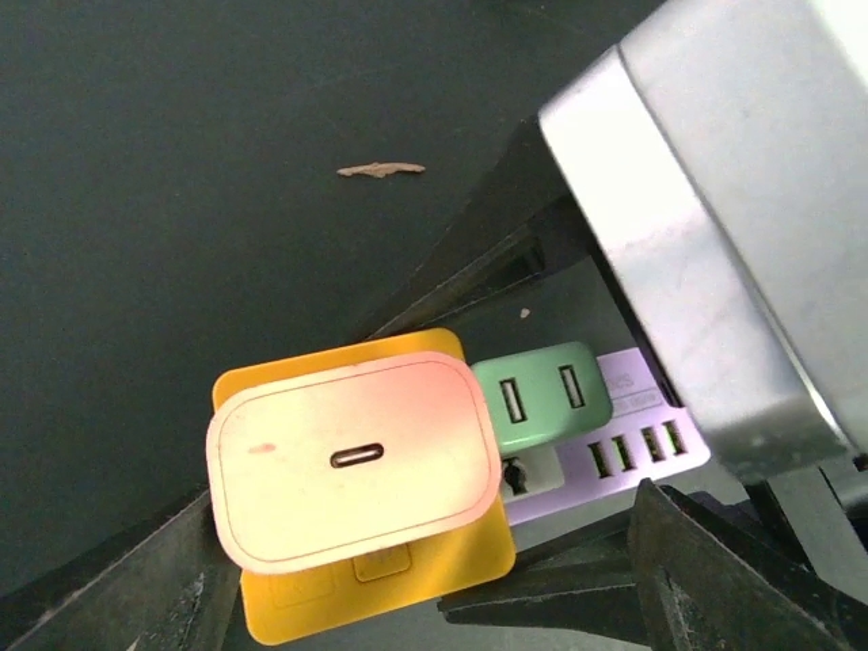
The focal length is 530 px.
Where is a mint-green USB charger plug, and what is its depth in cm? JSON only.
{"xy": [547, 396], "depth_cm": 14.6}
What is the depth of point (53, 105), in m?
0.238
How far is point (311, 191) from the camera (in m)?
0.242
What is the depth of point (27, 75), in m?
0.241
